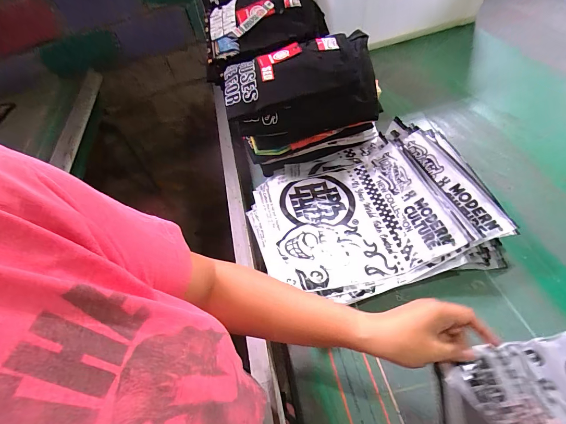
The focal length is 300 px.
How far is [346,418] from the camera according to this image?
390 mm

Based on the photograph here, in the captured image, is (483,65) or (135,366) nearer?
(135,366)

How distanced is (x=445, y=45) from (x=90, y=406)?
3.889ft

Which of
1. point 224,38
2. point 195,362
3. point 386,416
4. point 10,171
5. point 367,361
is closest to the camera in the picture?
point 10,171

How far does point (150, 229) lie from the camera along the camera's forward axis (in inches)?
11.52

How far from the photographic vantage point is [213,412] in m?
0.219

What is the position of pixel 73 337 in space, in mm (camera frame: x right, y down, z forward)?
(-120, 72, 170)

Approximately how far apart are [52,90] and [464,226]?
5.925ft

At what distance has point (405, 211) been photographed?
1.745ft

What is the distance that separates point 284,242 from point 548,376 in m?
0.377

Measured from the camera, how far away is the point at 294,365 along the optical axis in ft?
1.462

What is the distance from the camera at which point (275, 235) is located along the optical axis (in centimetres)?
52.3

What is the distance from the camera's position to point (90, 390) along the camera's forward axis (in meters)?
0.168

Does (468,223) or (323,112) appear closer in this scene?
(468,223)

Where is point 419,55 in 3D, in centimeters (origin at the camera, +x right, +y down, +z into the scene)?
(42.9, -49.1, 93.0)

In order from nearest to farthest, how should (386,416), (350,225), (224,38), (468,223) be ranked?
1. (386,416)
2. (468,223)
3. (350,225)
4. (224,38)

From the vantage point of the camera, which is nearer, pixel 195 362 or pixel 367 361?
pixel 195 362

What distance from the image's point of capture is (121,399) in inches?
7.00

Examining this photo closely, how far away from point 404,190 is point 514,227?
0.173 m

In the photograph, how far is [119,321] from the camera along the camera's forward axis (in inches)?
7.55

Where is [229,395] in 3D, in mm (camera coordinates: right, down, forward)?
(-43, 146, 236)

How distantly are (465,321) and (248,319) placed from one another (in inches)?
9.47

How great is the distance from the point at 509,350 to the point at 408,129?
1.413 feet
